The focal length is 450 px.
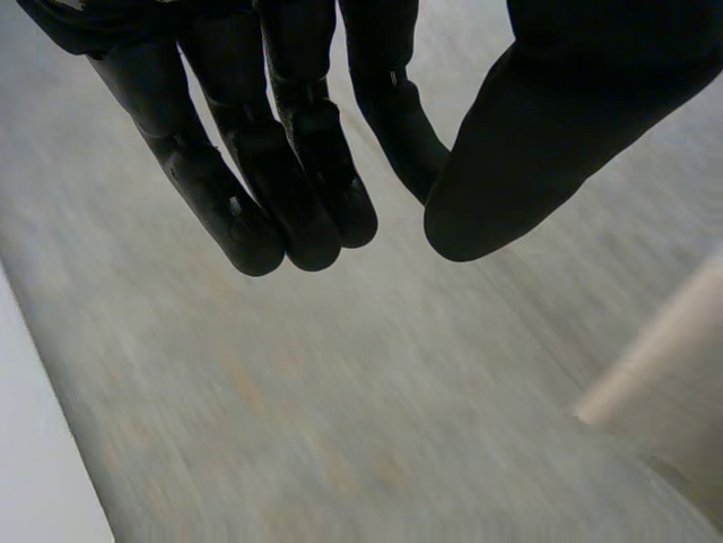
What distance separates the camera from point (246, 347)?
0.562m

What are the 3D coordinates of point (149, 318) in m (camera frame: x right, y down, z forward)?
(-0.281, 0.057, 0.582)

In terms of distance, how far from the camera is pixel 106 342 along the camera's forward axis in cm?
57.9

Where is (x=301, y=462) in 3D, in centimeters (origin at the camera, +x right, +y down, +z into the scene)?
(-7.2, 21.9, 51.9)

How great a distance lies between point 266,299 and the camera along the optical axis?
1.896ft

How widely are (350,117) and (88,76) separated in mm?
440

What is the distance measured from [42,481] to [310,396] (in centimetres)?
31.1

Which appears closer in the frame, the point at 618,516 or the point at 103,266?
the point at 618,516

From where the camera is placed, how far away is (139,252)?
2.004 feet

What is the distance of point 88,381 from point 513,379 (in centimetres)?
53.4

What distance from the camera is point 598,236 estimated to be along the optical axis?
57.8cm

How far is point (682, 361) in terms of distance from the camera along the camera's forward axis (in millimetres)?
523

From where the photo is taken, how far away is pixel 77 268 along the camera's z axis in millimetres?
612

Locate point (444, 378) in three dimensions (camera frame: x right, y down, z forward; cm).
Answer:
(9.9, 12.4, 53.4)

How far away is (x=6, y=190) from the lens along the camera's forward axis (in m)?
0.658

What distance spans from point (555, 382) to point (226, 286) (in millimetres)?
429

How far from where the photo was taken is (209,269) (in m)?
0.596

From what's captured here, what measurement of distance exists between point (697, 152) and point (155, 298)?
0.763m

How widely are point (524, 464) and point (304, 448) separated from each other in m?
0.254
